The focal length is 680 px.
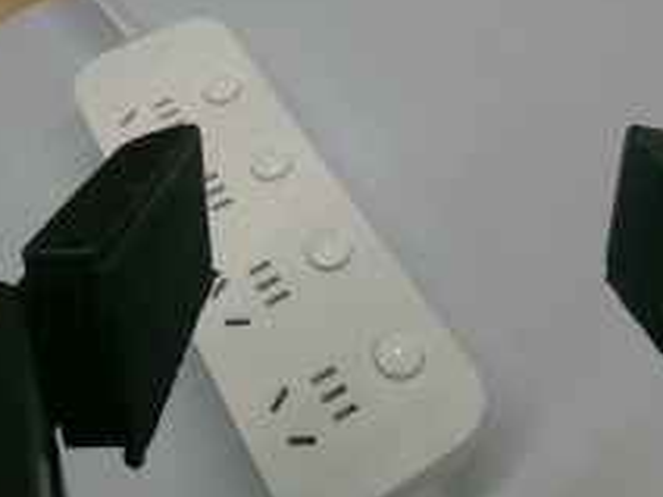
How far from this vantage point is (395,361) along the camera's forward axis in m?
0.198

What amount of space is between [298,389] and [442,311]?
67 mm

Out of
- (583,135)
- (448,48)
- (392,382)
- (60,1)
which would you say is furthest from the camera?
(60,1)

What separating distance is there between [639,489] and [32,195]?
249 mm

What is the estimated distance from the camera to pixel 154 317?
0.088m

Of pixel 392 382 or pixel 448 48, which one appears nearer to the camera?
pixel 392 382

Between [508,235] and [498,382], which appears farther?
[508,235]

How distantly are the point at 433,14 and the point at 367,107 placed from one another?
0.067 meters

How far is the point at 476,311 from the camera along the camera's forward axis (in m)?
0.240

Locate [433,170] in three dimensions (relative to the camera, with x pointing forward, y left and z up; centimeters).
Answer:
(27.2, -4.1, 3.2)

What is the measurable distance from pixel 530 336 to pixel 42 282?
0.617 ft

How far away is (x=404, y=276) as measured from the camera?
8.34 inches

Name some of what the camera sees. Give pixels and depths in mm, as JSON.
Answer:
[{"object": "switch button", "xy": [326, 248], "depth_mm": 218}]

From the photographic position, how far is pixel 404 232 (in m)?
0.259

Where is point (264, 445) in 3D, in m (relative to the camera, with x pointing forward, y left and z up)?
(0.192, 0.018, -0.054)

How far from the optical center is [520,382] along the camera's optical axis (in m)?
0.225

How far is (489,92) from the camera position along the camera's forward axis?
29.0cm

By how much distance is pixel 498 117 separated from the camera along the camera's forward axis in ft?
0.927
